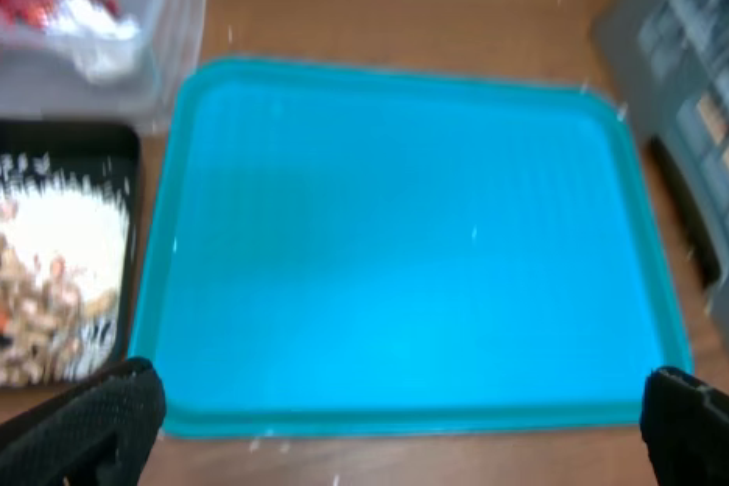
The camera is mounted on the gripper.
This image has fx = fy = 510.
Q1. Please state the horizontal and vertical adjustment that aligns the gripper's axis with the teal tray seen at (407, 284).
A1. Move 0.1 in right and 6.1 in down.

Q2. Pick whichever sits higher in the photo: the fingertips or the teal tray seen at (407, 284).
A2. In the photo, the teal tray seen at (407, 284) appears higher than the fingertips.

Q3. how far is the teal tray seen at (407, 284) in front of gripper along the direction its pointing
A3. 10.1 in along the approach axis.

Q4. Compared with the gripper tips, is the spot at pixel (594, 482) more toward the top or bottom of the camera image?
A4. The spot at pixel (594, 482) is nearer the bottom of the camera image than the gripper tips.

